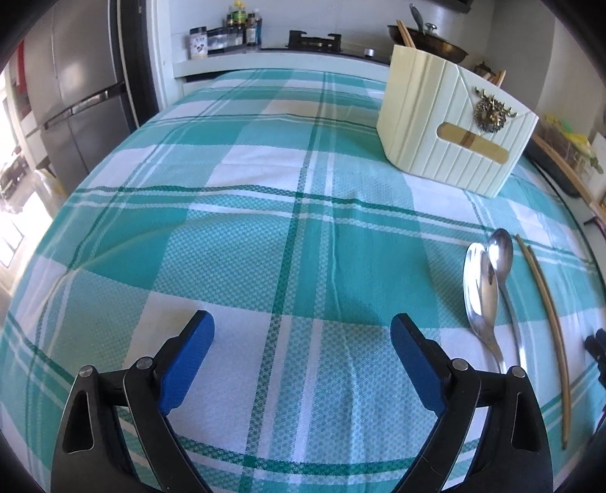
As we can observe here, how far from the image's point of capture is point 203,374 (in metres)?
0.097

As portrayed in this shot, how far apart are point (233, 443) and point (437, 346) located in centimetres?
10.0

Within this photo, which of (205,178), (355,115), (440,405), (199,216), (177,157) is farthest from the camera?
(355,115)

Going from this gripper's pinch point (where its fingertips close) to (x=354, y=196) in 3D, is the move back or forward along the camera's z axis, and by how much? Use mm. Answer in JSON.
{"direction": "forward", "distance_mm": 51}

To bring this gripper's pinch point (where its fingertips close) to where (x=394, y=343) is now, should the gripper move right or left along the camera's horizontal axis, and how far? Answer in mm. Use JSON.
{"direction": "right", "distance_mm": 47}

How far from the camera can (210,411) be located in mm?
86

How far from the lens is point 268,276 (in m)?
0.134

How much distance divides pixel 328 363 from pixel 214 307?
67 millimetres

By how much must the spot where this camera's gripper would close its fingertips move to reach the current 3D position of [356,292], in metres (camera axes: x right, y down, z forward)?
(0.032, -0.011, 0.001)

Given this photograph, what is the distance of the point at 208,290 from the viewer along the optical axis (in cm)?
12.5

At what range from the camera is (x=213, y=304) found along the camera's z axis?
0.394 feet

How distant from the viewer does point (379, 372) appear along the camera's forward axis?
0.340ft

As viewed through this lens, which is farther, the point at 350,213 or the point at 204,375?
the point at 350,213

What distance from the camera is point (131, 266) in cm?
12.9

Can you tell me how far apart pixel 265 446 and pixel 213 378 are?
4.2 centimetres

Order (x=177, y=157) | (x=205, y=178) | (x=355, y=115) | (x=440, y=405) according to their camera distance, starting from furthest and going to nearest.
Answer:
(x=355, y=115) > (x=177, y=157) > (x=205, y=178) > (x=440, y=405)

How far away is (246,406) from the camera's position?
9.0 centimetres

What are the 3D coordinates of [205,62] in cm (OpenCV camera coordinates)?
(-27.3, -53.8, 46.5)

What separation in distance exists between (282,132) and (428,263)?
0.207m

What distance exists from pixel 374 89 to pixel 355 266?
498 mm

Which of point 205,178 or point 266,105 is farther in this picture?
point 266,105

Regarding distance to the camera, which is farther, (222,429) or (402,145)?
(402,145)

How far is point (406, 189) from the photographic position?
19.4 cm

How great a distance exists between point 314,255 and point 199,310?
2.97 inches

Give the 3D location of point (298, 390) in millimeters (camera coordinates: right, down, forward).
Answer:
(-1, 66, 97)

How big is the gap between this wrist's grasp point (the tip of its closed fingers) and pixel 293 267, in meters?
0.026

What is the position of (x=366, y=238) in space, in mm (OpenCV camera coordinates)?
(45, -9, 156)
